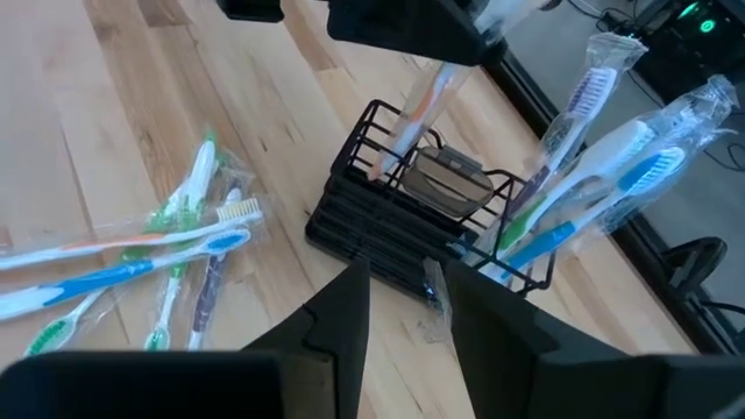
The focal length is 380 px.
Would the tool's pointing direction hit within 30 mm of the holder located at (370, 222)?
A: No B: Yes
A

where's the toothbrush located at (29, 300) from the tool tip, lateral vertical and depth
A: 217 mm to the right / 74 mm up / 97 mm forward B: 217 mm to the right / 74 mm down / 97 mm forward C: 217 mm to the left / 74 mm up / 97 mm forward D: 217 mm to the left / 74 mm down / 97 mm forward
D

The holder located at (370, 222) is how far from the camera?
A: 499 mm B: 972 mm C: 132 mm D: 256 mm
D

